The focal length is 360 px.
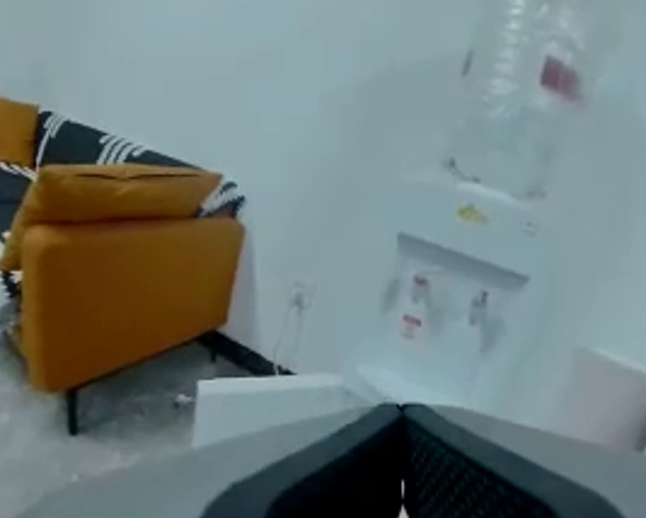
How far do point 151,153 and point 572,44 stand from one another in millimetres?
1455

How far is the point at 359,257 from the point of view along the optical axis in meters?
1.083

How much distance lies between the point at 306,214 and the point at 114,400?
81.9cm

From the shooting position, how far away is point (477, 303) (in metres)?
0.578

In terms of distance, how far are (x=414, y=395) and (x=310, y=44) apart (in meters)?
1.050

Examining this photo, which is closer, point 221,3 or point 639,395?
point 639,395

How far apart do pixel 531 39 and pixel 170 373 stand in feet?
4.591

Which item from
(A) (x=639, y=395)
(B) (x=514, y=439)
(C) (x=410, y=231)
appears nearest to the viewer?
(B) (x=514, y=439)

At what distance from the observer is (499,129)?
1.924 feet

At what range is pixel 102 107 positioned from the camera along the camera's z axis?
1.593 m

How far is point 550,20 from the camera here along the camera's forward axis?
50.1 centimetres

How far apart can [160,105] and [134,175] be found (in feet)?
2.338

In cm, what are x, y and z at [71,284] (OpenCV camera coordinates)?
(-56.1, 6.3, 76.6)

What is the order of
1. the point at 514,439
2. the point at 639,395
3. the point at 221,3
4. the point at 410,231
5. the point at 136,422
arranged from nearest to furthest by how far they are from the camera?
the point at 514,439
the point at 639,395
the point at 410,231
the point at 136,422
the point at 221,3

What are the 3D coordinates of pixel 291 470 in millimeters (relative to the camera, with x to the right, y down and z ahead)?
(-8, 47, 78)

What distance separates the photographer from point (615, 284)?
0.766 m

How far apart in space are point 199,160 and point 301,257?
0.550m

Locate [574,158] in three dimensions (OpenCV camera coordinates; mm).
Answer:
(641, -256, 771)

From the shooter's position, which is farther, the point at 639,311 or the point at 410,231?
the point at 639,311

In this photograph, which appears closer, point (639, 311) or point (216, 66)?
point (639, 311)

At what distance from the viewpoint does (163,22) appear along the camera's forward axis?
1359 millimetres

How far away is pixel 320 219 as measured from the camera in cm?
112.7

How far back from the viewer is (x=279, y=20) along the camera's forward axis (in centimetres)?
110.4
